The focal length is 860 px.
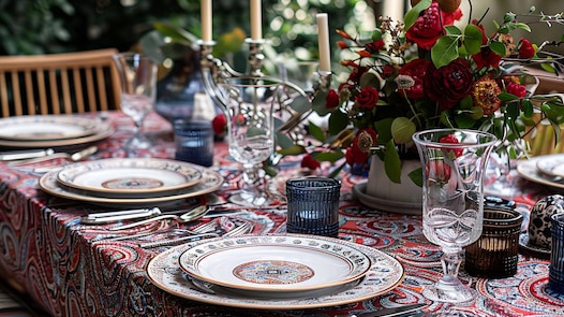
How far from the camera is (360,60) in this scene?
137 centimetres

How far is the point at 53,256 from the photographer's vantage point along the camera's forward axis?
137 centimetres

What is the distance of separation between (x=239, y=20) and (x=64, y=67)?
1.35 metres

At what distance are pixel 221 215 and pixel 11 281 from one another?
0.96 metres

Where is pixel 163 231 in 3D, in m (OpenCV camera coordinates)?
(-0.17, 0.11, 1.26)

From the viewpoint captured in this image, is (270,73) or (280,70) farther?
(270,73)

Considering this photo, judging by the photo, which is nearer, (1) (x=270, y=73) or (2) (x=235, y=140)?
(2) (x=235, y=140)

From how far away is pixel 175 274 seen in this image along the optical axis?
1026 mm

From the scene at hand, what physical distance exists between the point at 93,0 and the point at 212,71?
2.06 meters

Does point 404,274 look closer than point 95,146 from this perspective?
Yes

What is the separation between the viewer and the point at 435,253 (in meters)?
1.17

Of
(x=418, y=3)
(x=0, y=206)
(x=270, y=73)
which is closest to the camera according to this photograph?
(x=418, y=3)

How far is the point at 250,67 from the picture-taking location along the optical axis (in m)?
1.70

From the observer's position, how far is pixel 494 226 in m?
1.07

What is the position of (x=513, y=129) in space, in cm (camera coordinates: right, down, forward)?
(34, -4, 126)

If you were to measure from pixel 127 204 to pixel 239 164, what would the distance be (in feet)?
1.15

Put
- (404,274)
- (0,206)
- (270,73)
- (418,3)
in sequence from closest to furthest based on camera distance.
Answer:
(404,274) → (418,3) → (0,206) → (270,73)

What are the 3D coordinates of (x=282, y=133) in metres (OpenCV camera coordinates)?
(0.00, -0.05, 1.60)

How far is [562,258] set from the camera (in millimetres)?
1009

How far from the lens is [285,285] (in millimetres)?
955

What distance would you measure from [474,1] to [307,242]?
3627 millimetres

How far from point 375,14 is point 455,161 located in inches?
135

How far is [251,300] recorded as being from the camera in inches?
37.0
